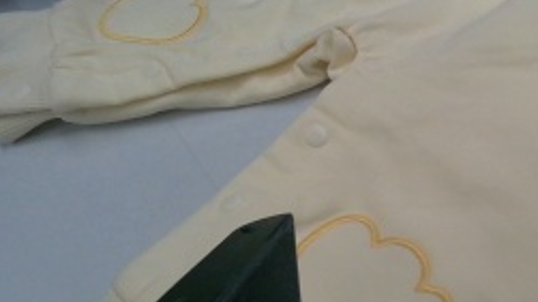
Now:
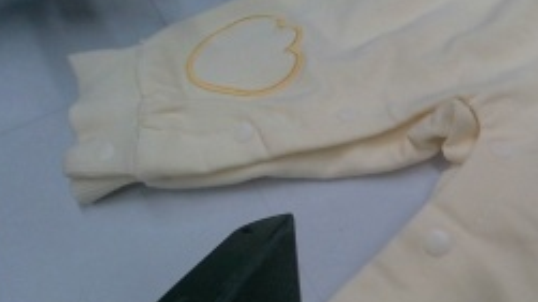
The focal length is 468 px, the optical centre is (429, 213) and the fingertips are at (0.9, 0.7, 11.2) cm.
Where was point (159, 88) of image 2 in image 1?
[72, 38]
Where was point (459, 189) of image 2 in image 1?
[336, 94]
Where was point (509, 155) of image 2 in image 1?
[380, 69]
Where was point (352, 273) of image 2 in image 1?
[246, 163]
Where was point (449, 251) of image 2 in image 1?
[326, 142]
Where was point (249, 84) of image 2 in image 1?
[158, 34]
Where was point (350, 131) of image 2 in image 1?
[247, 62]
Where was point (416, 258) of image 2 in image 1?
[299, 149]
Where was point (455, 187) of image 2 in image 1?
[333, 93]
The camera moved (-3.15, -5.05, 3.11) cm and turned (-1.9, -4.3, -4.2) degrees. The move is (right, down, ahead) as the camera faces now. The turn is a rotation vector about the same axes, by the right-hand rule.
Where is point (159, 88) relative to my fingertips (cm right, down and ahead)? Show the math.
In image 1: (72, 38)
Lens distortion: small
Without the rotation = (72, 38) rotated by (1.9, 4.3, 4.2) degrees = (134, 6)
Parallax in y = 6 - 88 = -82 px
Pixels from centre = 6 - 213 = -207 px
Depth = (focal length * move down - pixels from centre * move ahead) / parallax = (468 * (-5.05) - (-207) * 3.11) / (-82) = (-2363.4 - (-643.77)) / (-82) = -1719.63 / (-82) = 21.0 cm
Right of the camera ~ -12.3 cm
Down from the camera ~ -5.7 cm
From the fingertips = (right, down, depth) - fingertips = (-12.3, -5.7, 21.0) - (0.9, 0.7, 11.2) = (-13.2, -6.4, 9.8) cm
Between the fingers? no
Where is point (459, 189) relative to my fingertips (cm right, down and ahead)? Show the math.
In image 1: (336, 94)
Lens distortion: small
Without the rotation = (336, 94) rotated by (1.9, 4.3, 4.2) degrees = (381, 74)
Parallax in y = 74 - 189 = -115 px
Pixels from centre = 74 - 213 = -139 px
Depth = (focal length * move down - pixels from centre * move ahead) / parallax = (468 * (-5.05) - (-139) * 3.11) / (-115) = (-2363.4 - (-432.29)) / (-115) = -1931.11 / (-115) = 16.8 cm
Right of the camera = (x - centre x) * depth / focal length = (459 - 429) * 16.8 / 468 = 1.1 cm
Down from the camera = (y - centre y) * depth / focal length = (189 - 213) * 16.8 / 468 = -0.9 cm
From the fingertips = (right, down, depth) - fingertips = (1.1, -0.9, 16.8) - (0.9, 0.7, 11.2) = (0.2, -1.6, 5.6) cm
Between the fingers? no
